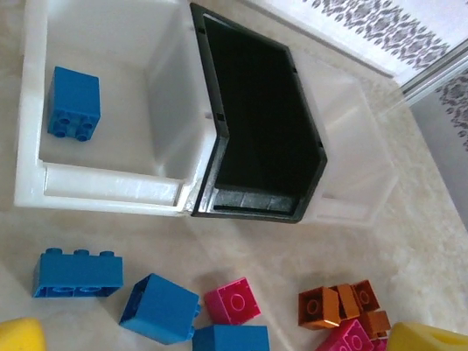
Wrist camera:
Does a band rising from the image's bottom edge touch the orange brick at (318, 304) before it touches the blue brick at (73, 98)? Answer: Yes
To push the orange brick at (318, 304) toward the blue lego at (77, 275), should I put my hand on the right or left side of the orange brick at (318, 304), as seen from the camera? Answer: Right
If the pink brick at (231, 304) and the blue lego at (77, 275) swapped places, on which side of the pink brick at (231, 304) would the blue lego at (77, 275) then be in the image, left or right? Answer: Right
If we want the orange brick at (318, 304) and the blue brick at (73, 98) less likely to touch, which way should the orange brick at (318, 304) be nudged sideways in the picture, left or right? Answer: Right
Which of right or left would make the claim 'the blue brick at (73, 98) isn't on the gripper's ___' the truth, judging by the camera view? Answer: Right
If fog creeps into the image from the bottom edge, which of the blue lego at (77, 275) or the blue brick at (73, 98) is swallowed first? Answer: The blue lego
